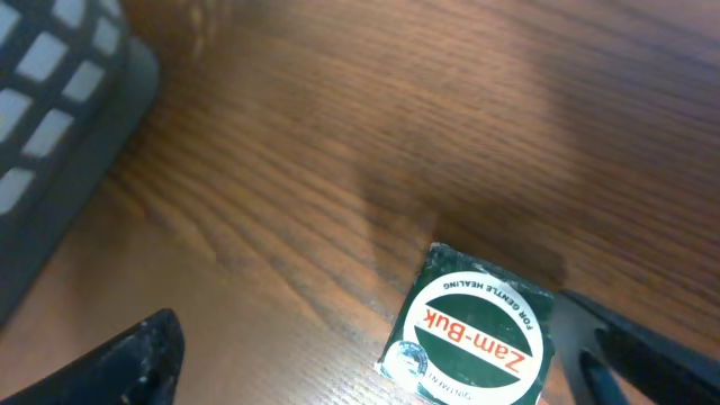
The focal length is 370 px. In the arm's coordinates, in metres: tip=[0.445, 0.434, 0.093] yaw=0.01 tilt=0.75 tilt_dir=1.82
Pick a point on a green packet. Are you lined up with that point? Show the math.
Green packet: pixel (468, 350)
Spot straight below the gripper: (391, 325)
Error right in the picture ~ 0.032 m
Error up in the picture ~ -0.009 m
Picture right, in the arm's axes = (cos(yaw), sin(yaw)) = (cos(0.01), sin(0.01)) = (1.000, 0.010)
Picture up, in the arm's axes = (-sin(yaw), cos(yaw)) = (-0.010, 1.000)
Move = error right * picture right + error up * picture up = 0.032 * (1.000, 0.010) + (-0.009) * (-0.010, 1.000) = (0.032, -0.009) m
Target = tip + move = (0.445, 0.434) + (0.032, -0.009) = (0.477, 0.425) m
Distance to move = sqrt(0.032**2 + (-0.009)**2) = 0.033 m
Lined up (within 0.02 m)? 0.033 >= 0.02, so no
